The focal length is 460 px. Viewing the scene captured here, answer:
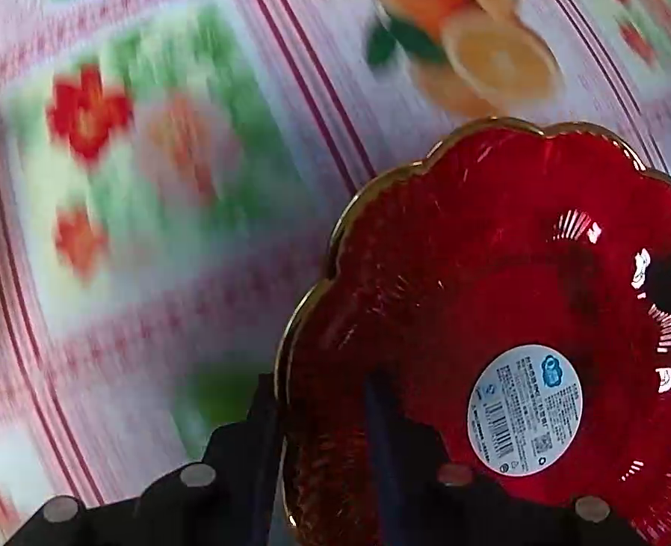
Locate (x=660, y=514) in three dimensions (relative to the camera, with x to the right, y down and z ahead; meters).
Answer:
(0.114, 0.085, 0.113)

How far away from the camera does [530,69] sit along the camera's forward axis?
6.76 inches

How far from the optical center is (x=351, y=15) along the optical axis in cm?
16.7

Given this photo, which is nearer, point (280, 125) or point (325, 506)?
point (325, 506)

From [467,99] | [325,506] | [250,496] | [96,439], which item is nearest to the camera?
[250,496]

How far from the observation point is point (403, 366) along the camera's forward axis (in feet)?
0.459

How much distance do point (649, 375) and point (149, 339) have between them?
18.5 cm

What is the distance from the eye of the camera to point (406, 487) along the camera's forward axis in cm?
7.6

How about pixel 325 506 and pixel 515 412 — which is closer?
pixel 325 506

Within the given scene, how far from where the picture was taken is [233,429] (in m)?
0.092

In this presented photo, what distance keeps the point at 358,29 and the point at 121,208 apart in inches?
4.53

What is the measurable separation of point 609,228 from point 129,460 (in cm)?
19.0

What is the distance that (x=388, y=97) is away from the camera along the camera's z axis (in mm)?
163

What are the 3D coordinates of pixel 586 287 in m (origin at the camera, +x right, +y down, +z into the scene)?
(0.092, 0.006, 0.150)

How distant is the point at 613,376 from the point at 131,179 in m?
0.192

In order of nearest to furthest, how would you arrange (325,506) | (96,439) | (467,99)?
(325,506)
(96,439)
(467,99)

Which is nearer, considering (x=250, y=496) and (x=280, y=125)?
(x=250, y=496)

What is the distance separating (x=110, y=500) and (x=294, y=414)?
0.088 metres

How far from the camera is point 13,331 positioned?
0.141 metres

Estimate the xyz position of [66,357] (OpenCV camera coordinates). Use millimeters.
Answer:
(-96, 31, 142)

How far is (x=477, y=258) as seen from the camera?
5.72 inches

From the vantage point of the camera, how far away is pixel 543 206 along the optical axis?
141mm

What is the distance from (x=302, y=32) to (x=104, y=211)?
10.2 cm
